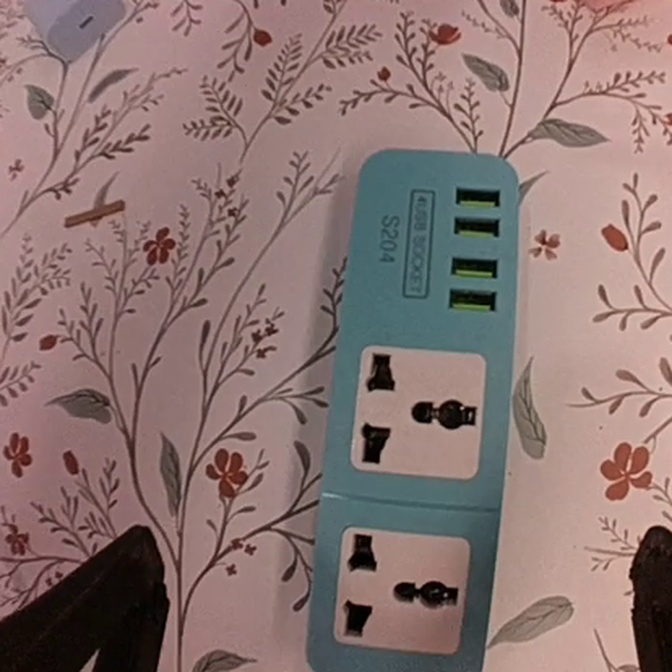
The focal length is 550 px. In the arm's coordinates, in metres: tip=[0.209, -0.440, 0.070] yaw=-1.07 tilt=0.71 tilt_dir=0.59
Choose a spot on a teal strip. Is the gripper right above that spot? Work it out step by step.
Teal strip: pixel (417, 439)
Where the gripper would land: (409, 529)
Error right in the image ~ 0.002 m
Error up in the image ~ 0.025 m
Image right, in the arm's axes = (cos(yaw), sin(yaw)) = (cos(-1.07), sin(-1.07)) = (0.480, -0.877)
Image up, in the arm's axes = (-sin(yaw), cos(yaw)) = (0.877, 0.480)
Move = error right * image right + error up * image up = 0.002 * (0.480, -0.877) + 0.025 * (0.877, 0.480) = (0.023, 0.010) m
Goal = tip + move = (0.209, -0.440) + (0.023, 0.010) = (0.232, -0.430) m
Distance to move = sqrt(0.023**2 + 0.010**2) = 0.025 m
Lined up (within 0.02 m)? 0.025 >= 0.02, so no
